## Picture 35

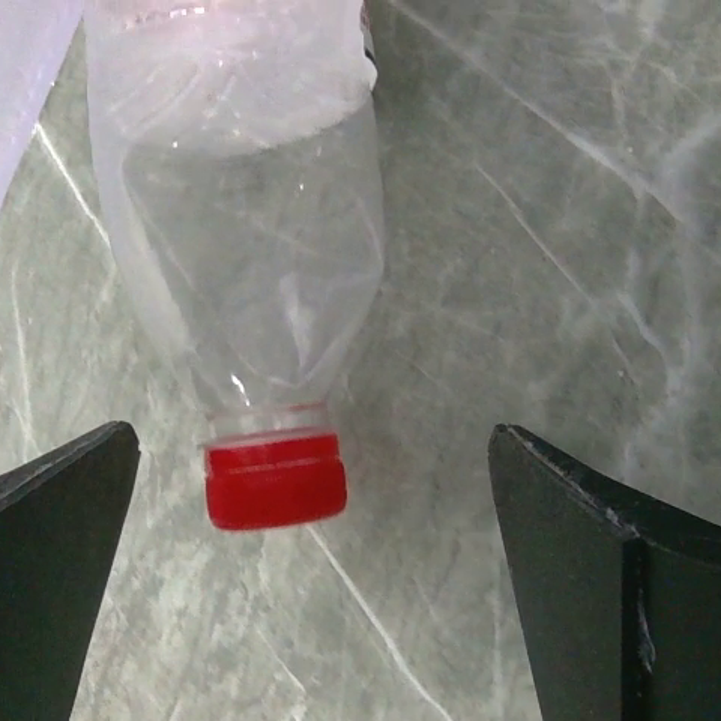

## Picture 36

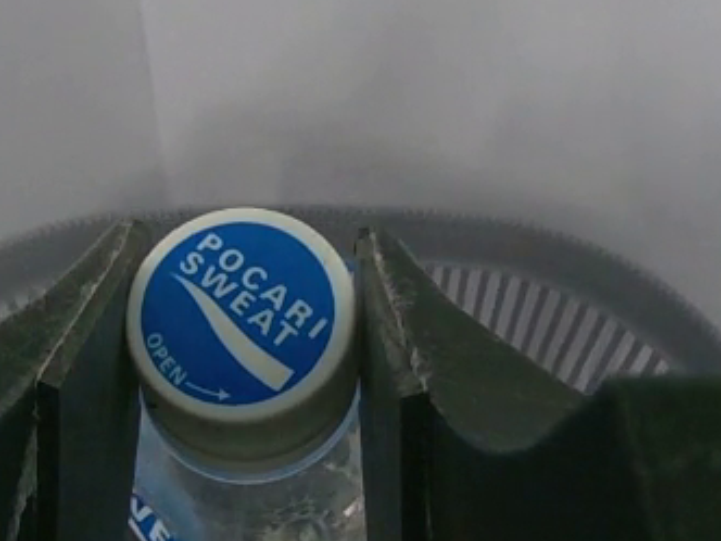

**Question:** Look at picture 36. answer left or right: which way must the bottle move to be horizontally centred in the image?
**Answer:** right

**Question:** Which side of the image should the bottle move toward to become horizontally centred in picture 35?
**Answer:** right

